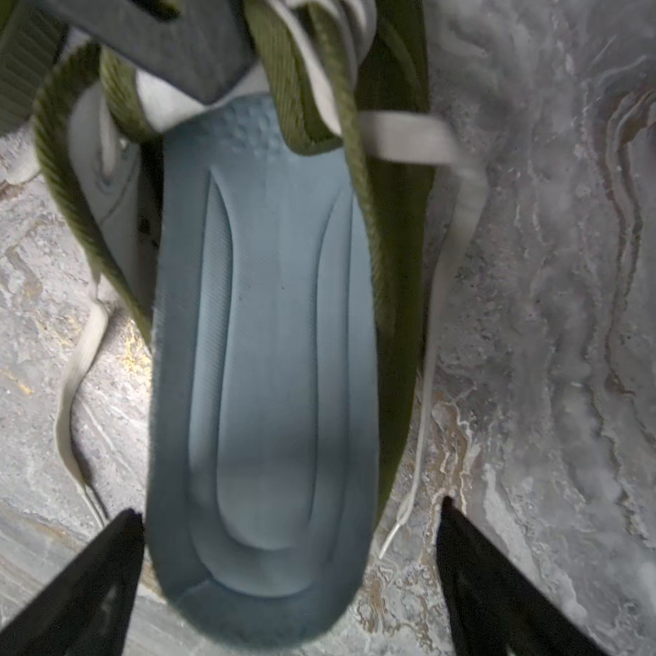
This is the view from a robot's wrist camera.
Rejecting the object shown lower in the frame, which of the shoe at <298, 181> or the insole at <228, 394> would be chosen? the shoe
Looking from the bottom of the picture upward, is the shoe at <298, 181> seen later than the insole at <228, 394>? yes
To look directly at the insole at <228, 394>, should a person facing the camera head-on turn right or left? right
